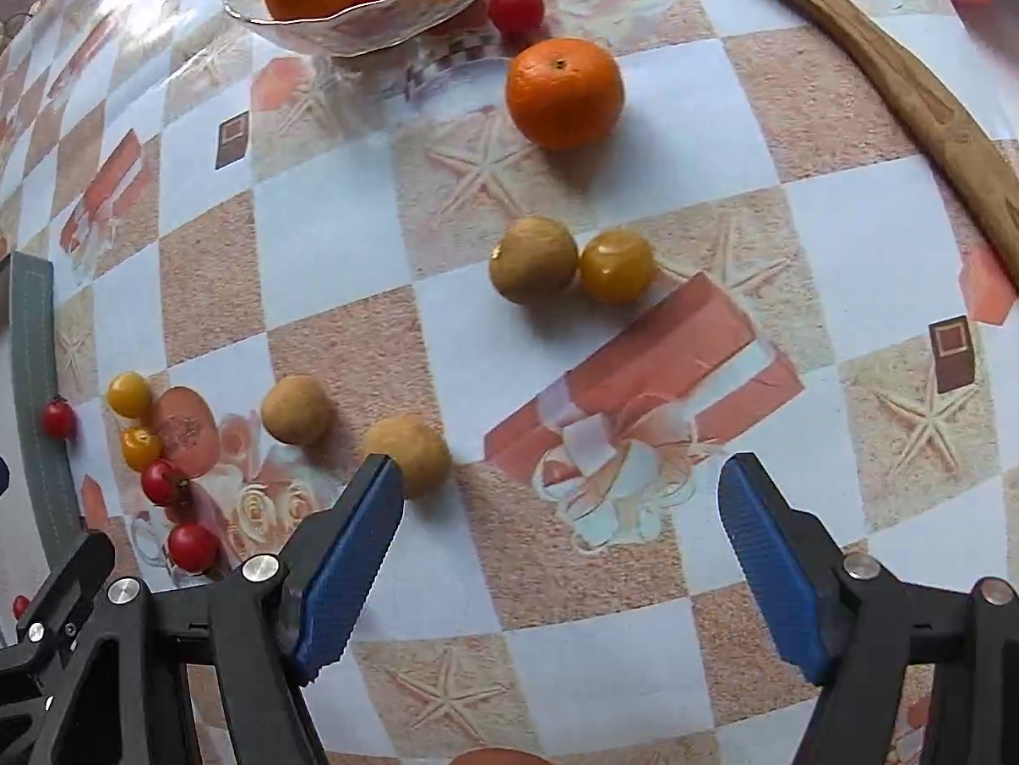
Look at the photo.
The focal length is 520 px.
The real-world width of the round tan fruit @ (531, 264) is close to 1.1 inches.
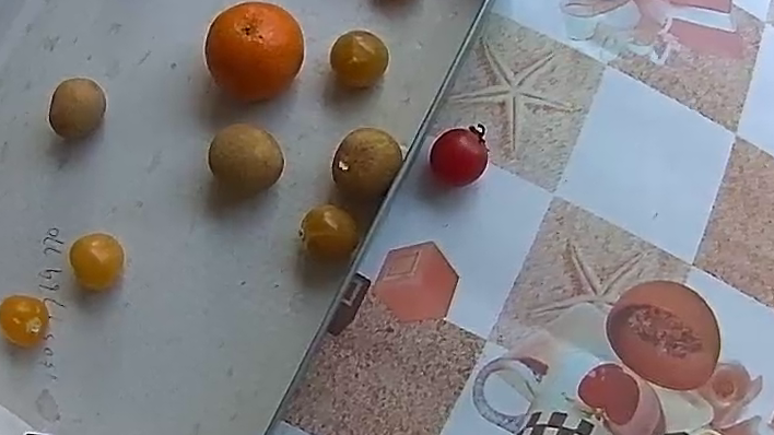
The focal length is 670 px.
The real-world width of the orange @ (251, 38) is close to 1.5 inches.
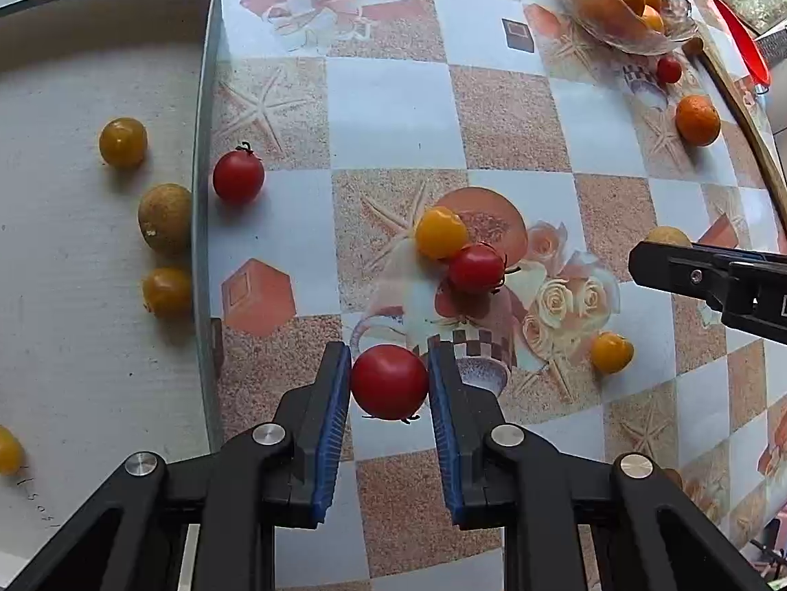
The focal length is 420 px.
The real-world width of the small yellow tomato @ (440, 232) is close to 0.9 inches.
